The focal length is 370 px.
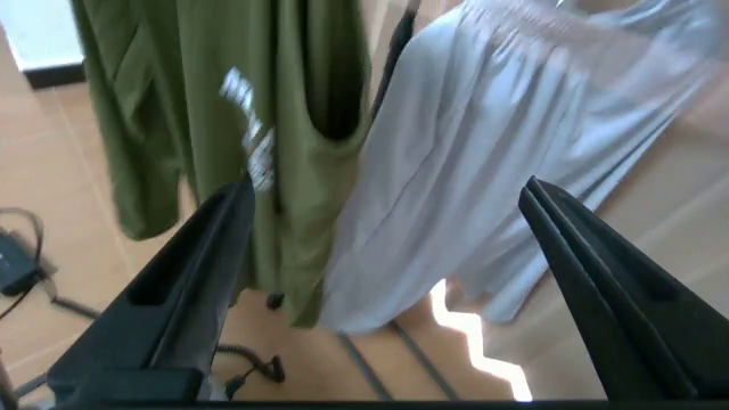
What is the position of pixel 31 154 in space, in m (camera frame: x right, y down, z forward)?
(-1.136, -0.170, 1.250)

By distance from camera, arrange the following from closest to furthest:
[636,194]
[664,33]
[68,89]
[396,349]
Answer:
1. [664,33]
2. [636,194]
3. [396,349]
4. [68,89]

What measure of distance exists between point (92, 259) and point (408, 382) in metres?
0.969

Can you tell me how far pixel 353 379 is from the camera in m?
0.991

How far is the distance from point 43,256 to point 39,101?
0.709m

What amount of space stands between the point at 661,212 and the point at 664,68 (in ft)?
1.149

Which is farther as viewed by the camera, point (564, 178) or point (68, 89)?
point (68, 89)

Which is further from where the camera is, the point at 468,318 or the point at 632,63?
the point at 468,318

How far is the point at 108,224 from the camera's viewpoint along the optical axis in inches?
45.17

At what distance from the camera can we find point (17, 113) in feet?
4.401

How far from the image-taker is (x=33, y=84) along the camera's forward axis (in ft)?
4.733

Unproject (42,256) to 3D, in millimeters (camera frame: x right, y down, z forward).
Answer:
(-922, 150, 1050)

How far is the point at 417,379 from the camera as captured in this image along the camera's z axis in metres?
1.019

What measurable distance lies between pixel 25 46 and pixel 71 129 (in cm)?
39.0

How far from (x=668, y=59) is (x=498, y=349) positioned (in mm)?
905

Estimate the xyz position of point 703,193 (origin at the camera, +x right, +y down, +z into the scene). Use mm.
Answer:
(556, -19, 612)

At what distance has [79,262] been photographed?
1.060 metres

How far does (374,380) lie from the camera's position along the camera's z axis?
99.7 cm

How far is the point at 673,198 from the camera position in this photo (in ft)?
2.119

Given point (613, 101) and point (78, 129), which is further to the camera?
point (78, 129)

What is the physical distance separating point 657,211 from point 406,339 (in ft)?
2.258

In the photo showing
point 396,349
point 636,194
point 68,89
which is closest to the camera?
point 636,194

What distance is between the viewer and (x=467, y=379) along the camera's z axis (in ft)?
3.415
